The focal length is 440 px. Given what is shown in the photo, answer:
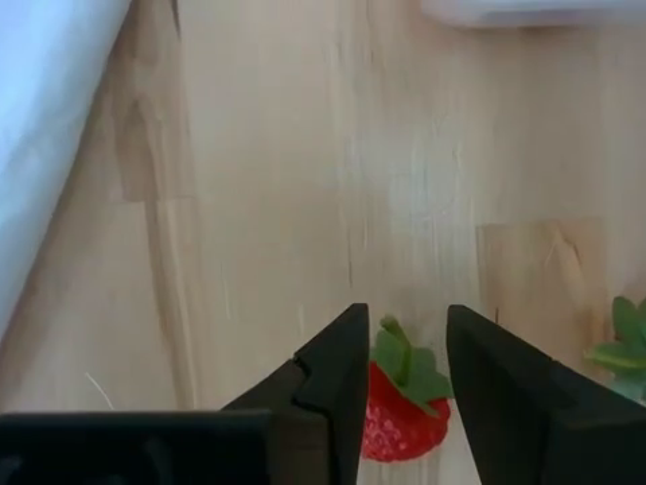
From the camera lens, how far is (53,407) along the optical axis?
0.489 feet

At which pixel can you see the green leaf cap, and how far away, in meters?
(409, 367), 0.123 meters

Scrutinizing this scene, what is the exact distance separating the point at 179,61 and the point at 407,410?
127 millimetres

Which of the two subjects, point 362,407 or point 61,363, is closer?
point 362,407

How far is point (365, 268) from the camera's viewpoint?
0.461 feet

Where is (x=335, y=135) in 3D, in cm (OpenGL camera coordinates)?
(0.4, 3.4, -14.0)

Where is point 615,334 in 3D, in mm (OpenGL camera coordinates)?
(90, -28, -124)

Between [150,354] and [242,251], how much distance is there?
4.6 cm

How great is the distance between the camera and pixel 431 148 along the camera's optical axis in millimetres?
138

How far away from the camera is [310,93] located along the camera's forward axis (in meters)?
0.141

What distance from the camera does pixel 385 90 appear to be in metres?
0.138

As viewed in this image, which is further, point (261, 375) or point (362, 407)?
point (261, 375)

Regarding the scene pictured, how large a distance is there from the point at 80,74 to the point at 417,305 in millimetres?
121

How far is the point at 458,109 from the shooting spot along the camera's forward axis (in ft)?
0.447

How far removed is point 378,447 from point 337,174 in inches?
3.23

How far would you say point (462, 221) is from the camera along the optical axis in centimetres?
13.8

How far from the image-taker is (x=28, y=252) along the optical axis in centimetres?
14.0
